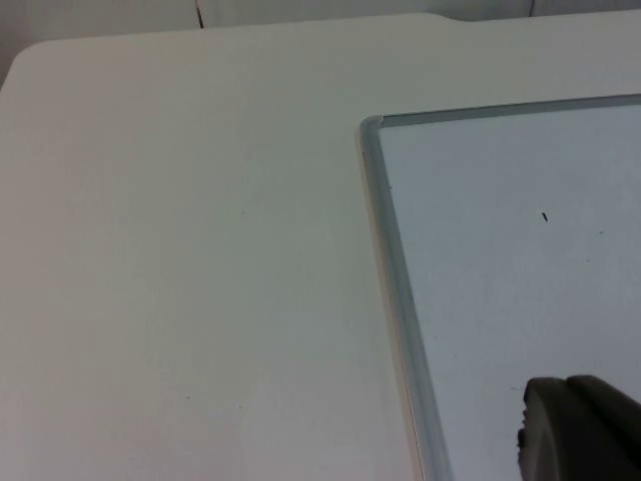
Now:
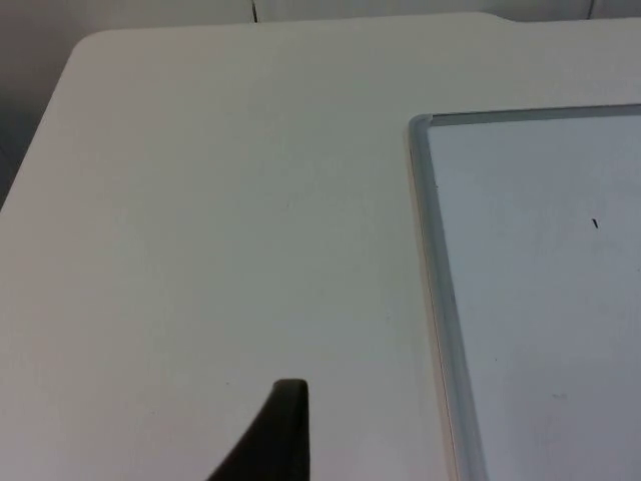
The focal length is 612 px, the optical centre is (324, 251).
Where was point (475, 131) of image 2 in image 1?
[425, 131]
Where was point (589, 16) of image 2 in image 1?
[531, 14]
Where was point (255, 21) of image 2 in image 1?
[202, 26]
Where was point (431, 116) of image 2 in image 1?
[381, 117]
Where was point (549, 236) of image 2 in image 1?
[500, 232]
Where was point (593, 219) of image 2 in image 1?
[543, 214]
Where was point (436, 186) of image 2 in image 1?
[389, 187]
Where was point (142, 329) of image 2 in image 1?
[98, 345]
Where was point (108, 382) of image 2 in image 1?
[64, 402]
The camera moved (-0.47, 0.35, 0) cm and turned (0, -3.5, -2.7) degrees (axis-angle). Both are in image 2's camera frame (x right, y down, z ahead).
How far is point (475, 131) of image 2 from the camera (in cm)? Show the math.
Match in image 1: (425, 131)
Lens distortion: small
With the camera's turn undone = (425, 131) rotated by (0, 3.5, 2.7) degrees = (469, 135)
Shift in x = 469 - 475 = -6 px, too small to triangulate
Depth by eye ≈ 58.9 cm
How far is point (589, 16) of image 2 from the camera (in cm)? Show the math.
Match in image 1: (531, 14)
Lens distortion: small
With the camera's turn undone = (531, 14) rotated by (0, 3.5, 2.7) degrees = (585, 20)
Shift in x = 585 - 589 = -4 px, too small to triangulate
Depth by eye ≈ 76.5 cm
